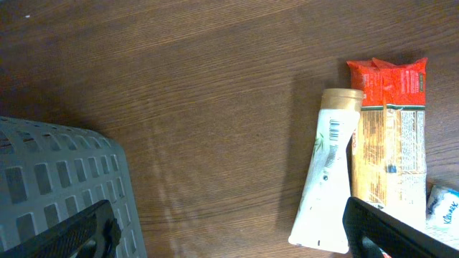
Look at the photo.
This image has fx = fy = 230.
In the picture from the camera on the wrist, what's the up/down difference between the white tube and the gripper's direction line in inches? down: 7.2 in
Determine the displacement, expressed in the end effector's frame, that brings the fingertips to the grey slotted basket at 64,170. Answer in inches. left: 6.2 in, down: 2.4 in and forward: 4.3 in
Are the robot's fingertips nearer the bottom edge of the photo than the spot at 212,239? no
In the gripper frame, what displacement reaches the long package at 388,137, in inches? right: 7.7 in, down: 2.5 in and forward: 7.2 in
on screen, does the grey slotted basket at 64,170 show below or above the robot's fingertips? above
